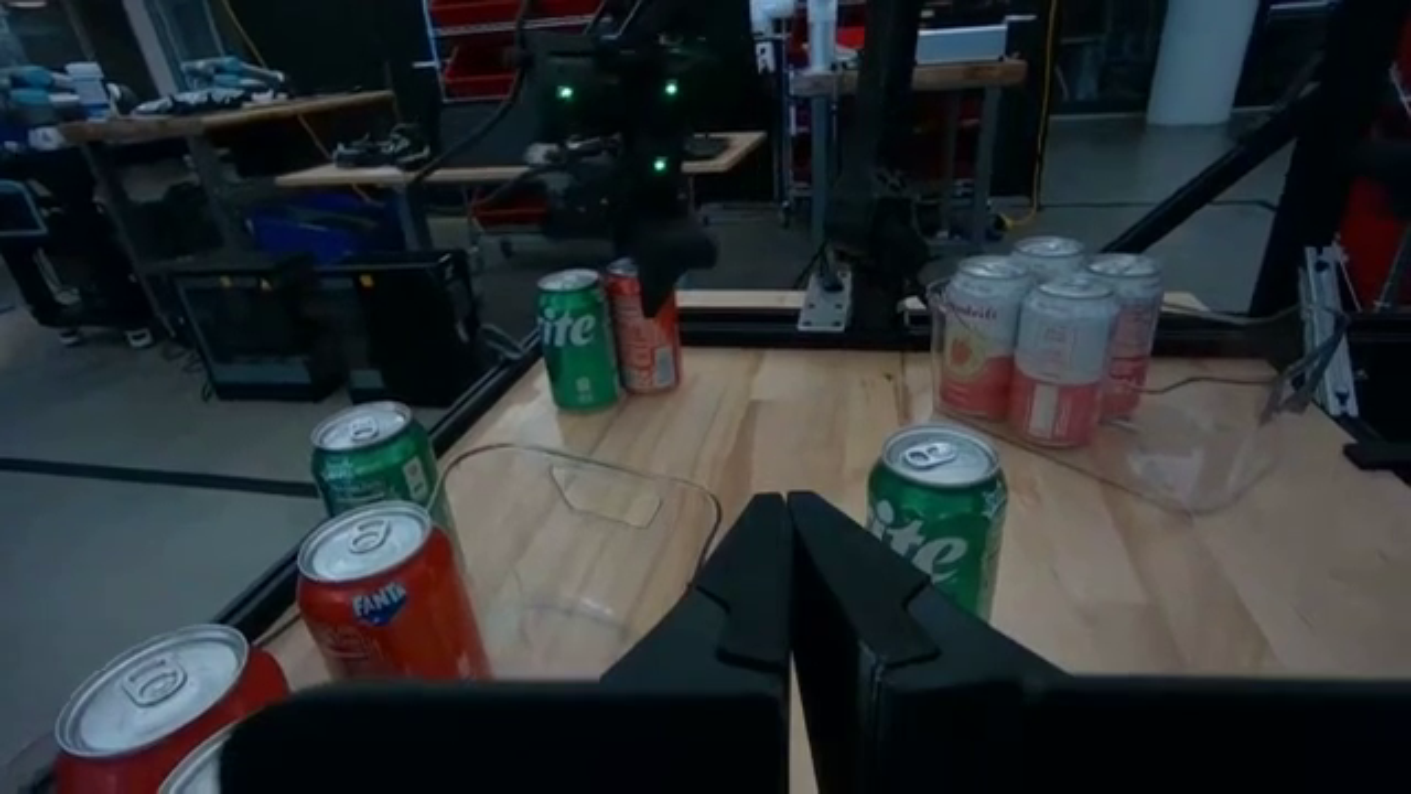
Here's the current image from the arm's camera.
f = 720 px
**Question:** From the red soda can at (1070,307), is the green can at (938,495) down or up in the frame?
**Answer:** down

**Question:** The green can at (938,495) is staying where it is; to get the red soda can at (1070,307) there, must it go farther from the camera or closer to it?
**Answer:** closer

